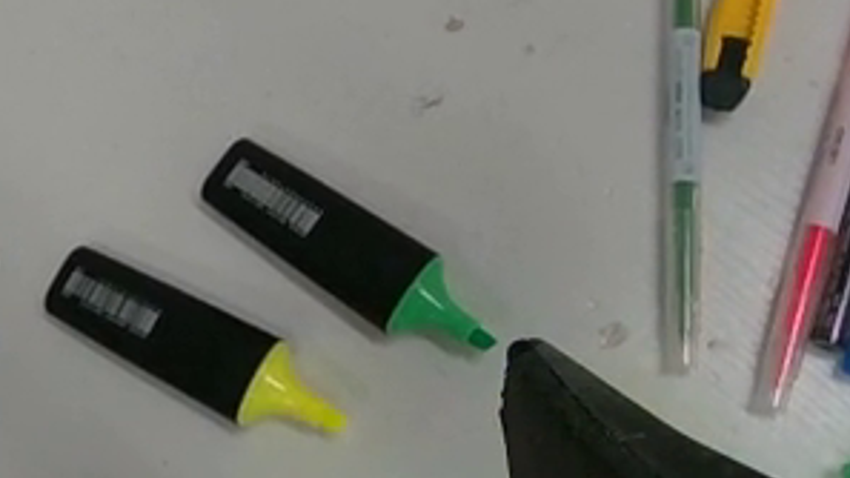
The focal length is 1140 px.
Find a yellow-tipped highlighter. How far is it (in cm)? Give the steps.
Position in the image: (187, 339)
Endpoints: (56, 281), (345, 426)
Apparent size = sqrt((345 - 56)^2 + (426 - 281)^2) = 323 px
True size: about 9.8 cm
Distance from the camera = focal length * true size / apparent size = 1140 * 9.8 / 323 = 34.6 cm
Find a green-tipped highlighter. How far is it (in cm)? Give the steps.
Position in the image: (342, 241)
Endpoints: (327, 298), (378, 215)
Apparent size = sqrt((378 - 327)^2 + (298 - 215)^2) = 97 px
True size: about 2.8 cm
Distance from the camera = focal length * true size / apparent size = 1140 * 2.8 / 97 = 32.9 cm
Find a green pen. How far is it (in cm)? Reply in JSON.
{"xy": [682, 115], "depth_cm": 32.5}
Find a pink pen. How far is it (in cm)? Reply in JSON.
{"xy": [834, 167], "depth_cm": 31.2}
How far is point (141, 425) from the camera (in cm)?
33.9
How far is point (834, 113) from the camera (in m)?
0.326
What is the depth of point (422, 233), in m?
0.339
